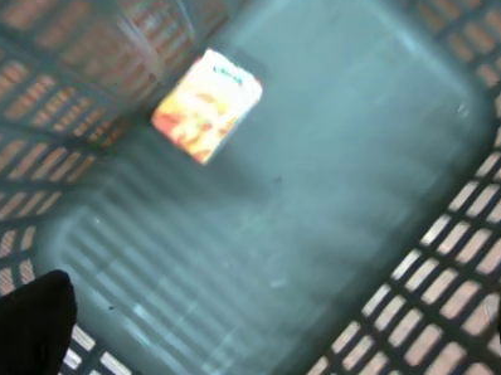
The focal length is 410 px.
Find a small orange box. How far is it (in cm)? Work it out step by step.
Pixel: (205, 105)
Opposite edges: (174, 144), (238, 66)
Span in pixels = sqrt((238 - 174)^2 + (144 - 66)^2) = 101 px
True span ≈ 7.7 cm
Distance = focal length * true span / span in pixels = 410 * 7.7 / 101 = 31.3 cm
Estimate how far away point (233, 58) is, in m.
0.33
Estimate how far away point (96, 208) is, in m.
0.32
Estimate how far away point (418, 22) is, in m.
0.34
